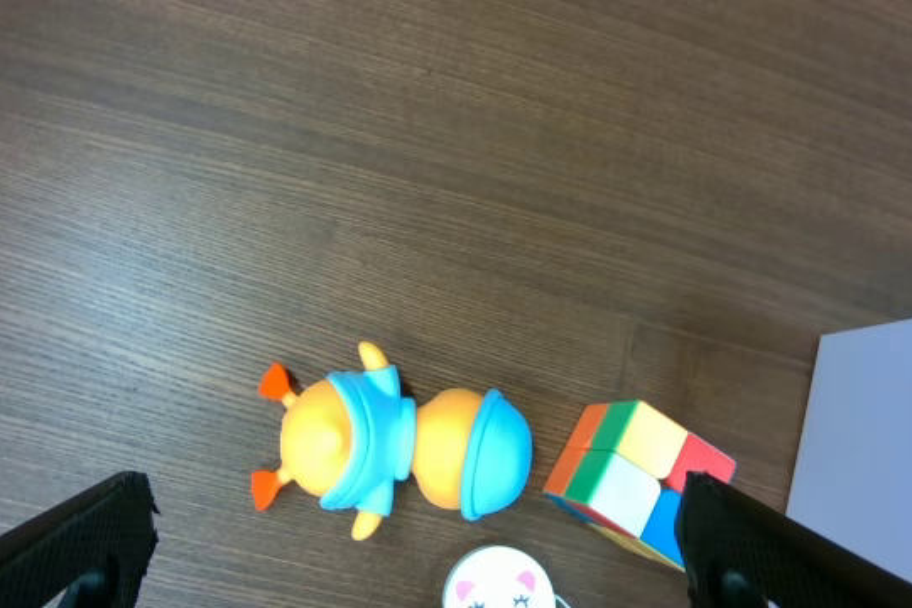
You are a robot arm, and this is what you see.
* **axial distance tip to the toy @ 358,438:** 0.095 m
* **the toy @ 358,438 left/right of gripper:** left
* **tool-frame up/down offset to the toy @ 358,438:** 0.066 m down
